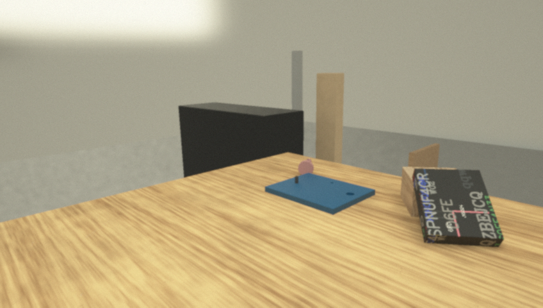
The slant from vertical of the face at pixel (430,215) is 57 deg.
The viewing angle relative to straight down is 77 deg.
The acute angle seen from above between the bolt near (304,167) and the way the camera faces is 12 deg.
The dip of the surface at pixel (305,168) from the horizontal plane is 90 deg.
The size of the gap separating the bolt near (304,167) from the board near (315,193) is 0.005 metres.
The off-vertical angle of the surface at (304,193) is 90 deg.
